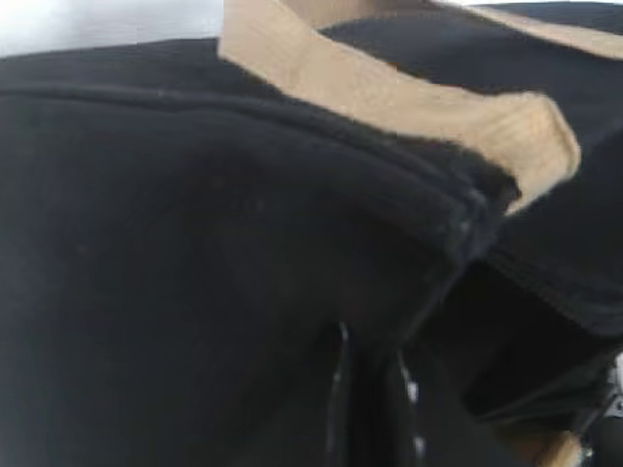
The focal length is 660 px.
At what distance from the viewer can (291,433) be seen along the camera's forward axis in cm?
8.2

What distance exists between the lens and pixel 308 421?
0.09m

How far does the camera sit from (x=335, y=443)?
0.08 m

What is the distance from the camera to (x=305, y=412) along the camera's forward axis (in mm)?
87

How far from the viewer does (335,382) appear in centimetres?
9.3

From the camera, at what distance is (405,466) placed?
76mm

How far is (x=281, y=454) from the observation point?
0.08 metres
